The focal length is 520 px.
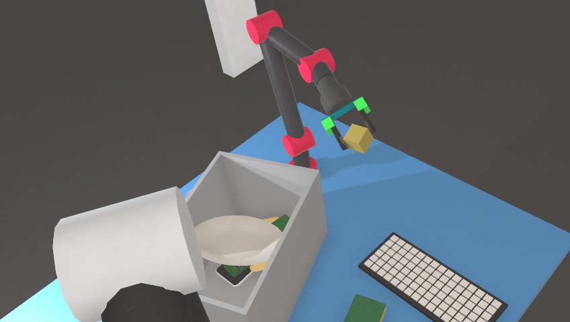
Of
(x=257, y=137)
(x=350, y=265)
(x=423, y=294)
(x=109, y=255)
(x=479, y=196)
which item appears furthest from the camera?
(x=257, y=137)

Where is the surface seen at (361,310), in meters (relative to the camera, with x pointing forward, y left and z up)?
(1.117, -0.165, -0.320)

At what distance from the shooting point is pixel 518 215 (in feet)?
4.18

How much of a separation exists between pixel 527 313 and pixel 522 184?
0.64m

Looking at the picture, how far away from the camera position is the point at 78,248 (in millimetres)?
479

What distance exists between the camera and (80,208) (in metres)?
2.53

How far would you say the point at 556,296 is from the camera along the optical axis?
185.9 cm

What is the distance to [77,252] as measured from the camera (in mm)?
478

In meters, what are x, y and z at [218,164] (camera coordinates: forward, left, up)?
(1.256, 0.159, -0.009)

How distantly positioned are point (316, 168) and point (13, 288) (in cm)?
155.6

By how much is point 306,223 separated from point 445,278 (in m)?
0.33

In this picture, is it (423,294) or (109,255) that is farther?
(423,294)

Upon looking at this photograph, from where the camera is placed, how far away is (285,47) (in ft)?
4.03

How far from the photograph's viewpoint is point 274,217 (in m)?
1.32

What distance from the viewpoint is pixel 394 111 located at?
2735 millimetres

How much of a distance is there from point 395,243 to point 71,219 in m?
0.89

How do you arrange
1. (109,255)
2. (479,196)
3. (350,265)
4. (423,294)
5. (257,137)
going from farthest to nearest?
1. (257,137)
2. (479,196)
3. (350,265)
4. (423,294)
5. (109,255)

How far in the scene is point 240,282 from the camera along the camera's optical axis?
123.2 cm

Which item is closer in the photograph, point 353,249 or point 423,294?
point 423,294

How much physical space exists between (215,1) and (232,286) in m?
2.00

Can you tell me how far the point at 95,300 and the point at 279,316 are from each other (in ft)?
2.19

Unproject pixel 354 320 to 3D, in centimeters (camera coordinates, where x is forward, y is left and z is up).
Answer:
(110.2, -14.7, -33.7)

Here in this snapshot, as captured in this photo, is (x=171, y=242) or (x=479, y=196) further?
(x=479, y=196)
